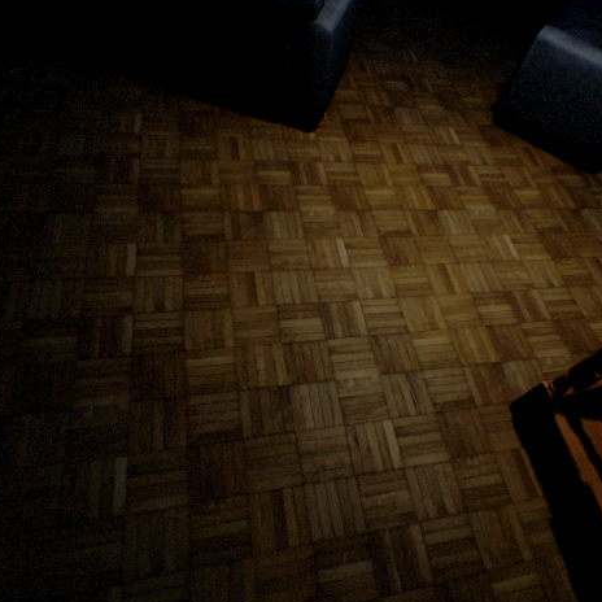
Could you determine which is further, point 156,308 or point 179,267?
point 179,267

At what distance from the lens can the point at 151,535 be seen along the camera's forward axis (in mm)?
1681

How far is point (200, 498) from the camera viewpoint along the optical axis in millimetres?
1776

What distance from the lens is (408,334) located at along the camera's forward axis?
2.38 metres

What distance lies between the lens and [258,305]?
2395mm

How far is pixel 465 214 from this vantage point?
10.0 ft

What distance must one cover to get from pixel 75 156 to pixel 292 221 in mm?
1463

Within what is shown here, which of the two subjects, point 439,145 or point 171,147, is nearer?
point 171,147

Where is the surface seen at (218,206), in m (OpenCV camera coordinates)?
(-0.52, -0.59, 2.81)

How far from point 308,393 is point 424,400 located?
0.63 metres

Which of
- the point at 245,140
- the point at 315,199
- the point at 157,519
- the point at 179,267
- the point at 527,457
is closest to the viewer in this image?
the point at 157,519

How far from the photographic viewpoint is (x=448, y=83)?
4107 mm

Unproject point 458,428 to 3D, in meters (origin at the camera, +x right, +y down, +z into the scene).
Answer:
(0.83, 0.67, 2.07)

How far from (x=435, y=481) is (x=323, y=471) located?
0.55 metres

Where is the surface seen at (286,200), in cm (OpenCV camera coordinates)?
(-9, -67, 292)

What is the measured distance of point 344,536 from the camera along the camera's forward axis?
1729 millimetres

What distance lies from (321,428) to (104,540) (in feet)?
3.32

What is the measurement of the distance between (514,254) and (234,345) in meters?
2.05

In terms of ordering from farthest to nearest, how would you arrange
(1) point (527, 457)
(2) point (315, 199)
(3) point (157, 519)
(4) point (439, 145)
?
(4) point (439, 145) → (2) point (315, 199) → (1) point (527, 457) → (3) point (157, 519)

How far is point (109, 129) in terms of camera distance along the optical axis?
10.3ft

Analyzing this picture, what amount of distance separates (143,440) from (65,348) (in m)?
0.63

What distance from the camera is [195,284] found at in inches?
95.8

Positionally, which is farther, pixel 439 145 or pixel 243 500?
pixel 439 145
